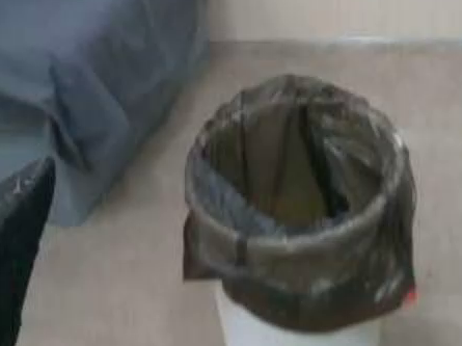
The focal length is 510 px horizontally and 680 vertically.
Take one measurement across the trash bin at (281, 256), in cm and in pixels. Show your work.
Actual size ≈ 24.4 cm
Edge pixels: (184, 255), (412, 259)
Apparent size = √((412 - 184)² + (259 - 255)²) = 228 px
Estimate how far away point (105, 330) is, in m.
0.81
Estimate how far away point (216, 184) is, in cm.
54.4
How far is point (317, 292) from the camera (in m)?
0.51
